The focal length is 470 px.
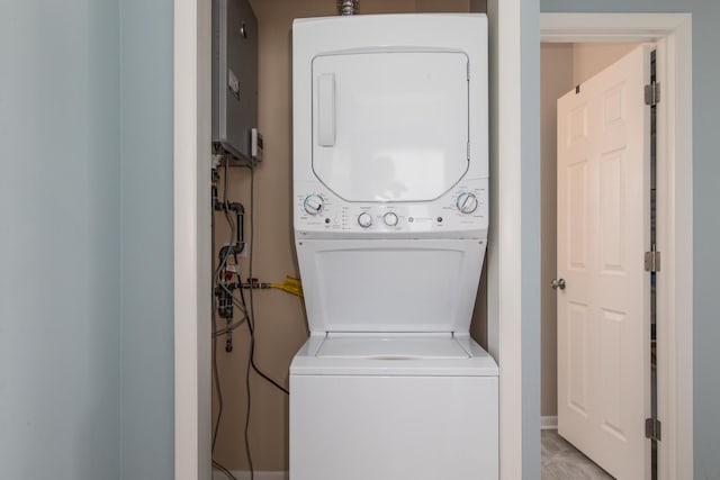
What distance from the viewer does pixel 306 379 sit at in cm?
135

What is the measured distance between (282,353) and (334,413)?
0.88 metres

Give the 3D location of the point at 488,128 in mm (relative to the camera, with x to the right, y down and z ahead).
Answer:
(430, -371, 1576)

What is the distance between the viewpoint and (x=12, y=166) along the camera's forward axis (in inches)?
36.4

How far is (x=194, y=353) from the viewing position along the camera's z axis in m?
1.27

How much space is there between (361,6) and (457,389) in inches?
69.2

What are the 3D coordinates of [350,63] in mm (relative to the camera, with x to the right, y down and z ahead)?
(-31, -582, 1557)

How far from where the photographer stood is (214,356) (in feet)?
7.07

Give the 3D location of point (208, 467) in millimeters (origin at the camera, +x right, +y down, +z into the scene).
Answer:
(-441, 662, 1377)

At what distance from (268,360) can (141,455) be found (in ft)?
2.96

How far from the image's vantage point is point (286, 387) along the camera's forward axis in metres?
2.16

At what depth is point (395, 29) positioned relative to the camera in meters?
1.54

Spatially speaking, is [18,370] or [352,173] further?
[352,173]

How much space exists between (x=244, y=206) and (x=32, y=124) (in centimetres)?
121

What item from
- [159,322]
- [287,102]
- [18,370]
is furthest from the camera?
[287,102]

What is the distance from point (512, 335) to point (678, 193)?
1.34 meters

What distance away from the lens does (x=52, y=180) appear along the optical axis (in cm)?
104

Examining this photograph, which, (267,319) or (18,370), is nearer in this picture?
(18,370)

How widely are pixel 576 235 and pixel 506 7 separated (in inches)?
71.9

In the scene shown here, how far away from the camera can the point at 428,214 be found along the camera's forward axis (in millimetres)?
1532

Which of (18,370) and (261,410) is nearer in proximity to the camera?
(18,370)

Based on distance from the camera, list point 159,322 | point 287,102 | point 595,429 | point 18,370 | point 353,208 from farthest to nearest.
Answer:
1. point 595,429
2. point 287,102
3. point 353,208
4. point 159,322
5. point 18,370

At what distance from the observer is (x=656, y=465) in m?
2.26
